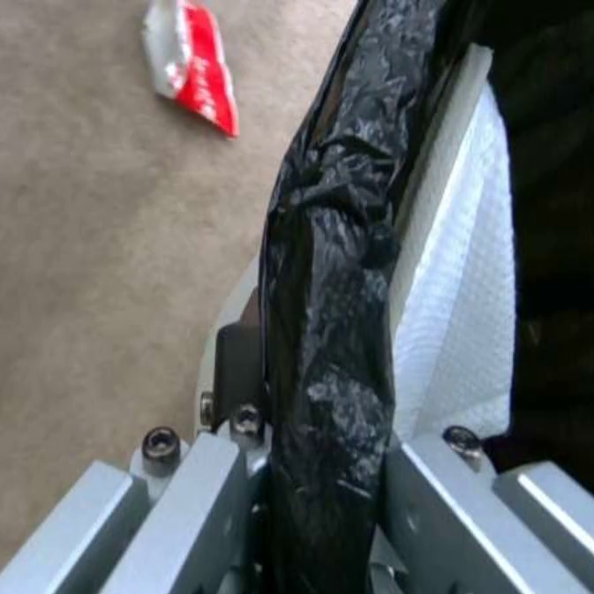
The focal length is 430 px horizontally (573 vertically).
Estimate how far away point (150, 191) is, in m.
0.513
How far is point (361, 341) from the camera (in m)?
0.099
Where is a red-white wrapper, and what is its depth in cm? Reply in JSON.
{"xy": [191, 65], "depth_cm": 53.3}
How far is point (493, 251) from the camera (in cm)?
14.9
